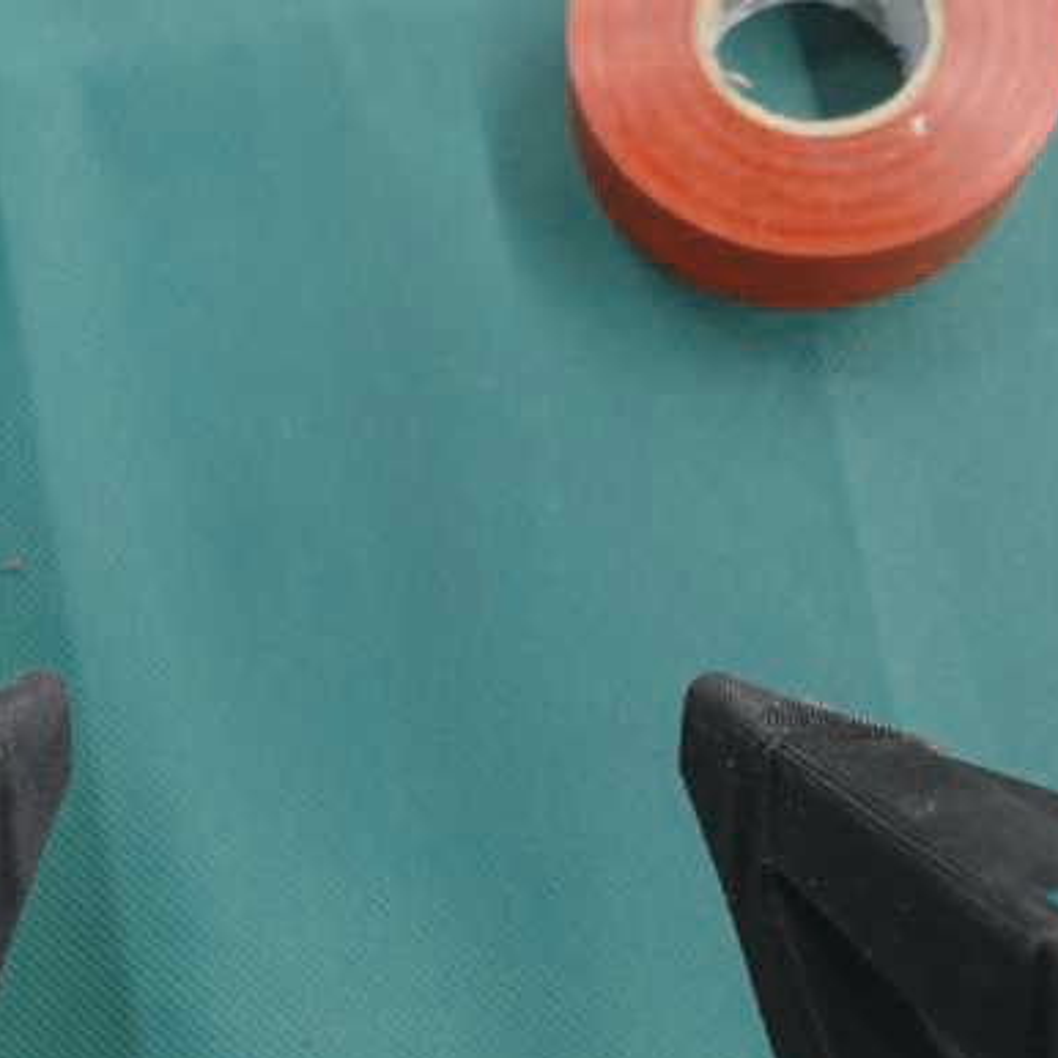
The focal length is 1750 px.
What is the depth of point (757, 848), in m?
0.141
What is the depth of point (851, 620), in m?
0.254
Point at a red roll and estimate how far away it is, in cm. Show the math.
Location: (768, 206)
Edge pixels: (585, 153), (1040, 153)
Size in the image = 1040 - 585 = 455 px
Physical size ≈ 6.4 cm
Depth = focal length × physical size / size in the image = 1750 × 6.4 / 455 = 24.6 cm
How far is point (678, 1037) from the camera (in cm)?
24.3
